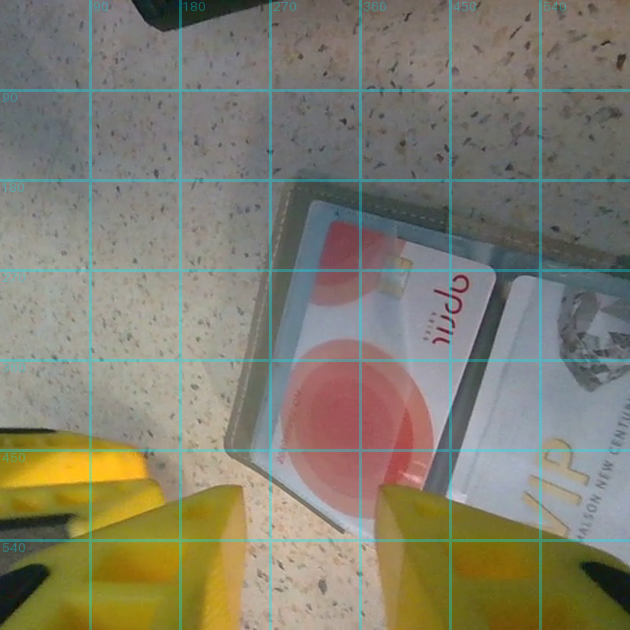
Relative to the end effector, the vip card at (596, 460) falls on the right.
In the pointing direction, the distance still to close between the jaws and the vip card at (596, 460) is 25 millimetres.
